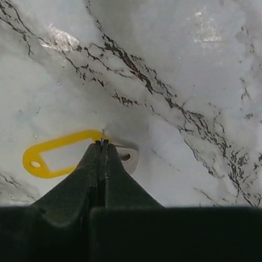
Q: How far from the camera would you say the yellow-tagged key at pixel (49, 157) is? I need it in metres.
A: Around 0.168 metres
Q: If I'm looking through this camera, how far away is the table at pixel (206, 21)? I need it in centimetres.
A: Around 12.9 centimetres
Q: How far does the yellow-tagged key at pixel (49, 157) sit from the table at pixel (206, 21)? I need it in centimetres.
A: Around 10.3 centimetres
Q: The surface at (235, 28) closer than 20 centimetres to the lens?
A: Yes
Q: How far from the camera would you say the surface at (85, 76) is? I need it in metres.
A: Around 0.142 metres
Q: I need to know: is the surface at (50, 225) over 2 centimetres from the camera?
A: Yes
